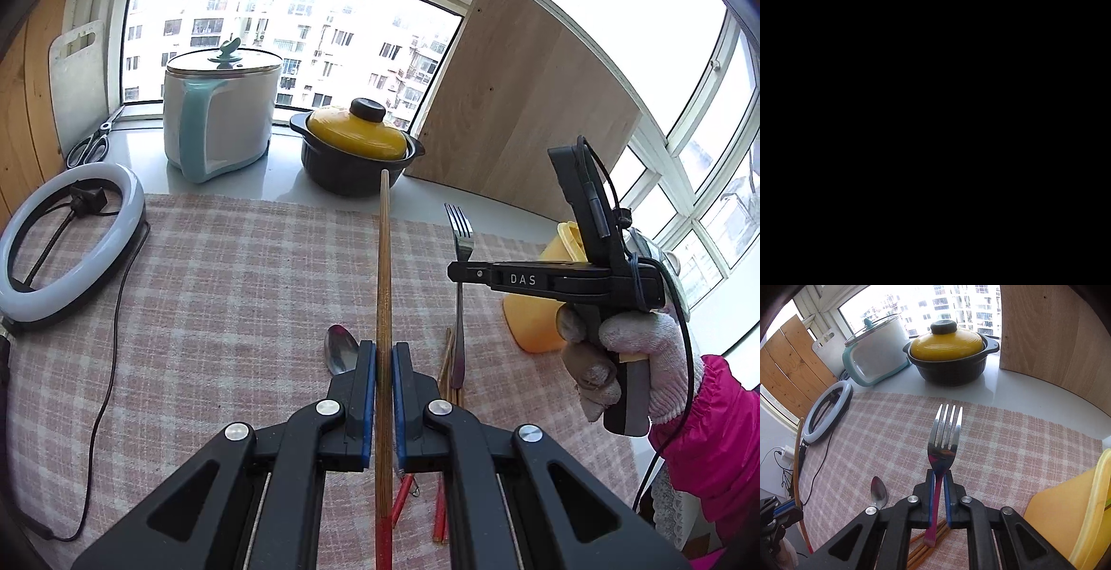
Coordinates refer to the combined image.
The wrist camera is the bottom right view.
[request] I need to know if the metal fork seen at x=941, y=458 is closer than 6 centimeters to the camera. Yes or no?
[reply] no
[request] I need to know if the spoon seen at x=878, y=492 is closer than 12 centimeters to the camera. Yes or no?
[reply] no
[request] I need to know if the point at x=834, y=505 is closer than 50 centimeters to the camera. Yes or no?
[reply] yes
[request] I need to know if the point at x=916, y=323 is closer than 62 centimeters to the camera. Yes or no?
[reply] yes
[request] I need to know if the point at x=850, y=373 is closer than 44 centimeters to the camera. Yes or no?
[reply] yes
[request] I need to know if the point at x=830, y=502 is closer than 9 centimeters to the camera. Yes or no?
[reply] no
